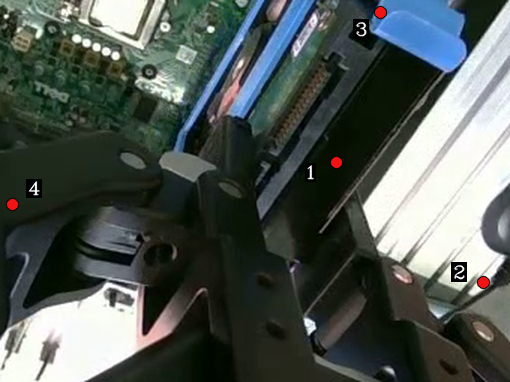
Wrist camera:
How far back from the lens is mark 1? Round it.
5 inches
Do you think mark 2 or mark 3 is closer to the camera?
Mark 3
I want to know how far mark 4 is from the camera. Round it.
3 inches
